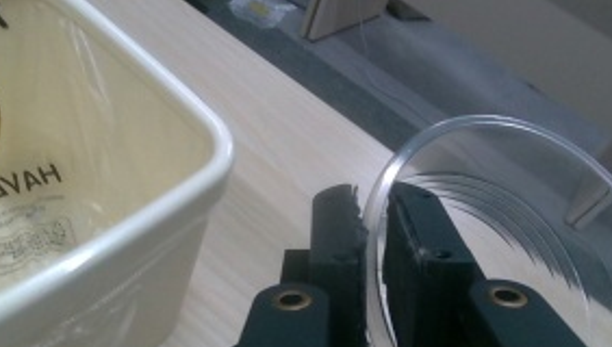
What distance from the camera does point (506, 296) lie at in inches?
2.73

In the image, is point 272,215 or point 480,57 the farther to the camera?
point 480,57

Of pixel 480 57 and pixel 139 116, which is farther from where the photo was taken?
pixel 480 57

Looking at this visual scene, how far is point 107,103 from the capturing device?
0.788 feet

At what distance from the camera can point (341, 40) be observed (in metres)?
1.885

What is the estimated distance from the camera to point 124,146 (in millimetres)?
247

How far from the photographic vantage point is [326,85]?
164.8 cm

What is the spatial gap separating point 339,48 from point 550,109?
3.280 feet

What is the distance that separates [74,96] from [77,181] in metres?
0.066

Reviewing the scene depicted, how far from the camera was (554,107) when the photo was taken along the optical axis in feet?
6.831

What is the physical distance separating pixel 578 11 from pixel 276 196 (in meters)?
1.268

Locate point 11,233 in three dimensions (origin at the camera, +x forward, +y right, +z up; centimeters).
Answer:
(28.8, -17.5, -3.6)

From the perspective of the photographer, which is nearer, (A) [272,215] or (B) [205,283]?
(B) [205,283]

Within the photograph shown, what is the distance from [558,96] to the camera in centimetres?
141.3

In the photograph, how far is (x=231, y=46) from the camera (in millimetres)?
512

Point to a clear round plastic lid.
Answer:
(528, 254)

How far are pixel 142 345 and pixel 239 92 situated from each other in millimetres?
275

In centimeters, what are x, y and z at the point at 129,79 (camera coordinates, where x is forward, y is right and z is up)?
(22.3, -8.2, 4.4)
